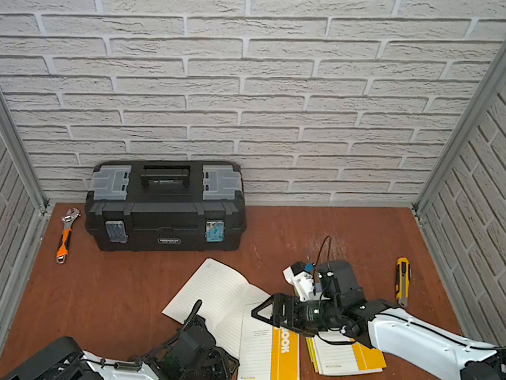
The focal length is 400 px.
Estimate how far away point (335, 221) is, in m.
1.19
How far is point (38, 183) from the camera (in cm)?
119.9
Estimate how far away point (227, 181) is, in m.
1.04
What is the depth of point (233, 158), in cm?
114.8
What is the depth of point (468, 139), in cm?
105.3
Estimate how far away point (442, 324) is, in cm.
98.4
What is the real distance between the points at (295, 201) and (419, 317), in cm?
70.6
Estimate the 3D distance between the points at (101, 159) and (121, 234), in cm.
26.6
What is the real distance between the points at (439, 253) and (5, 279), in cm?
124.4
